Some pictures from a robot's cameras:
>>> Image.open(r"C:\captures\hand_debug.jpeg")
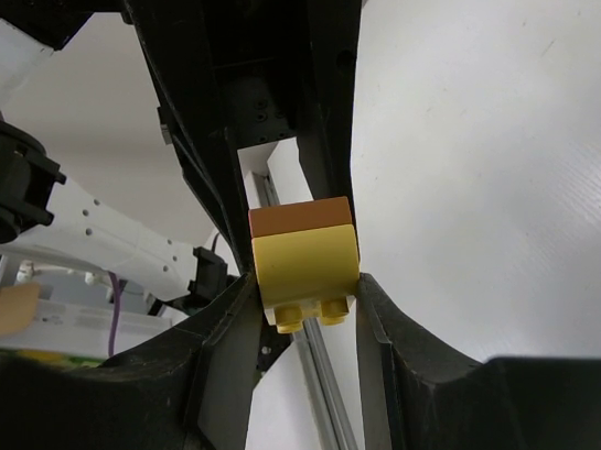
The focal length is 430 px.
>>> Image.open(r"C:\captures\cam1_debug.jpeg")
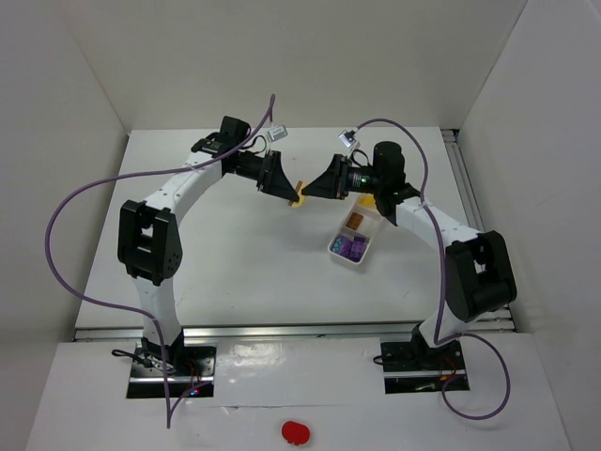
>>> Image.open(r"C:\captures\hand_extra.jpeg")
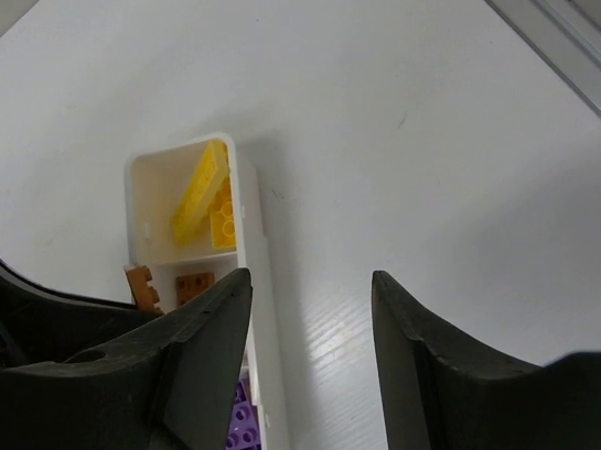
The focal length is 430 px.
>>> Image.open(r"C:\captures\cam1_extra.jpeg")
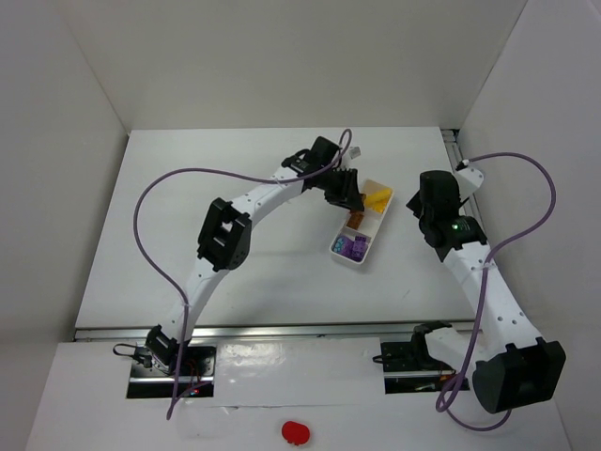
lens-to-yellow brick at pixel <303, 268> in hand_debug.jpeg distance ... 13.1 cm.
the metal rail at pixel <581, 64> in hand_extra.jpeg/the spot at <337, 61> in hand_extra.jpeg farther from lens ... The spot at <337, 61> in hand_extra.jpeg.
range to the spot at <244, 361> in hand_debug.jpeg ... 11.1 cm.
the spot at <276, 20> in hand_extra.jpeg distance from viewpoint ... 39.9 cm.
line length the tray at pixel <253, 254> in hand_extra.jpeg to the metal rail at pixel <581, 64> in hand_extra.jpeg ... 28.7 cm.
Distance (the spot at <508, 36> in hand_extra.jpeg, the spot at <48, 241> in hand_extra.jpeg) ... 46.6 cm.
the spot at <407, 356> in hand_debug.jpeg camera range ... 7.6 cm.
